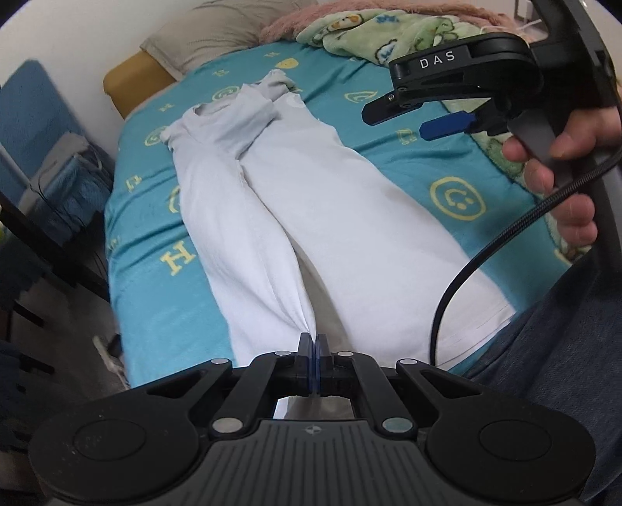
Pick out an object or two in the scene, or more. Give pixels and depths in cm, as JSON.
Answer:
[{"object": "bed", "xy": [408, 164], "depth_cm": 36.6}, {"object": "white shirt", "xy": [311, 218], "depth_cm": 33.1}, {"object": "gray sleeve", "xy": [249, 117], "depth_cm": 43.1}]

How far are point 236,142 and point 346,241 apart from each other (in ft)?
0.887

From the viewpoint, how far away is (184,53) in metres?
0.733

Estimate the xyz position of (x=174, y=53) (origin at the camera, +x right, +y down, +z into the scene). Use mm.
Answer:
(-499, -780, 729)

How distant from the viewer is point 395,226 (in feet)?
0.991

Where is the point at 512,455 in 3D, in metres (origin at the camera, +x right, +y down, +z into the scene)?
(0.042, 0.039, 0.042)

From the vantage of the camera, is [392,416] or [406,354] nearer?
[392,416]

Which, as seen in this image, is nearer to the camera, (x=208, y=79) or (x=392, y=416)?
(x=392, y=416)

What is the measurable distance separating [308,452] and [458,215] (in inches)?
13.01

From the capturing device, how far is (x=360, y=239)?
11.95 inches

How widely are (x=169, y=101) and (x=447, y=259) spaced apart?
877mm

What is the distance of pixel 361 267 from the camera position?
286mm

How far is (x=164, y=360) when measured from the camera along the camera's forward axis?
0.967 ft

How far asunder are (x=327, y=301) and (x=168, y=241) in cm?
25.4

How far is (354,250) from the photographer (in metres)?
0.298

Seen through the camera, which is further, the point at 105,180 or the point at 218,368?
the point at 105,180

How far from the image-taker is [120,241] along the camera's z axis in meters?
0.410

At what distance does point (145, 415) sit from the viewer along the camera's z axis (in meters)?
0.057
